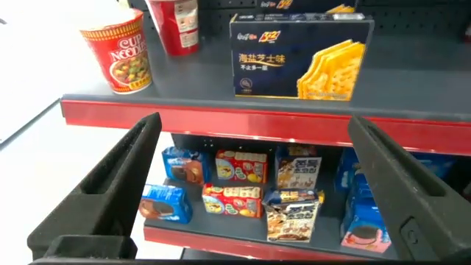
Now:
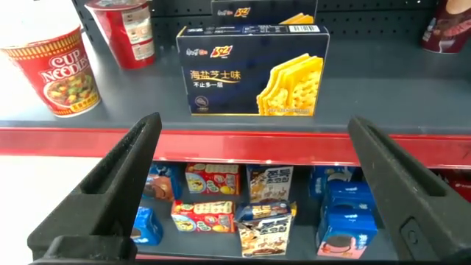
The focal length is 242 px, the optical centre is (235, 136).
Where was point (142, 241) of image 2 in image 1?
[173, 219]
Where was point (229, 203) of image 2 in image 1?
[257, 189]
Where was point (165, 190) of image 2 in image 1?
[195, 174]
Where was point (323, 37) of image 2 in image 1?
[365, 25]
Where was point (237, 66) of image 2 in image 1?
[282, 51]
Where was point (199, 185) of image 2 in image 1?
[227, 172]
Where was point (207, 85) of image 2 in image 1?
[253, 67]
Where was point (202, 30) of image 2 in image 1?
[253, 17]
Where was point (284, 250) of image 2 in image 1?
[308, 238]
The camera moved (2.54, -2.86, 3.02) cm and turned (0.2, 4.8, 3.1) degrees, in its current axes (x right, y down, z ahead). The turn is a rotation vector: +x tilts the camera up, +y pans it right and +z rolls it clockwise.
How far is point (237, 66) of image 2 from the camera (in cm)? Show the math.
Same point in image 1: (282, 51)
Lens distortion: small
Without the rotation = (282, 51) rotated by (-0.2, -4.8, -3.1) degrees = (257, 51)
Shift in x = 257 - 237 = 20 px
Pixels from centre = 257 - 235 = 22 px
Depth = (focal length * move right - pixels from centre * move ahead) / shift = (242 * 2.54 - 22 * 3.02) / 20 = (614.68 - 66.44) / 20 = 548.24 / 20 = 27.4 cm
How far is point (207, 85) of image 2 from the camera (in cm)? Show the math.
Same point in image 1: (253, 67)
Lens distortion: small
Without the rotation = (253, 67) rotated by (-0.2, -4.8, -3.1) degrees = (229, 68)
Shift in x = 229 - 207 = 22 px
Pixels from centre = 229 - 235 = -6 px
Depth = (focal length * move right - pixels from centre * move ahead) / shift = (242 * 2.54 - (-6) * 3.02) / 22 = (614.68 - (-18.12)) / 22 = 632.8 / 22 = 28.8 cm
